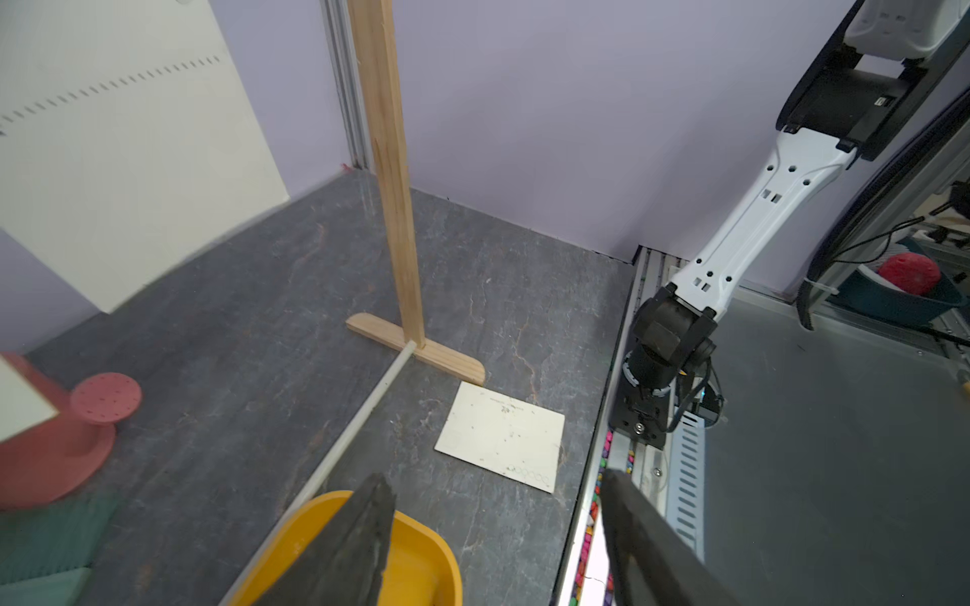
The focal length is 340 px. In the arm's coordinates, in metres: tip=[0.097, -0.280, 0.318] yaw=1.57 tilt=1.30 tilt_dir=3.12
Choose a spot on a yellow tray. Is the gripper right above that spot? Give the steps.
Yellow tray: pixel (422, 579)
Spot straight below the gripper: below the picture
Offset right in the picture ≈ -0.039 m
Offset up in the picture ≈ 0.034 m
Picture right, in the arm's axes = (cos(yaw), sin(yaw)) = (cos(1.57), sin(1.57)) = (0.001, 1.000)
Picture up, in the arm's axes = (-sin(yaw), cos(yaw)) = (-1.000, 0.001)
Move = offset right * picture right + offset up * picture up = -0.039 * (0.001, 1.000) + 0.034 * (-1.000, 0.001) = (-0.034, -0.039) m
Target = tip + move = (0.097, -0.280) + (-0.034, -0.039) = (0.063, -0.319) m
Length of the move = sqrt((-0.034)^2 + (-0.039)^2) = 0.052 m
Lined up (within 0.02 m)? 0.052 >= 0.02, so no
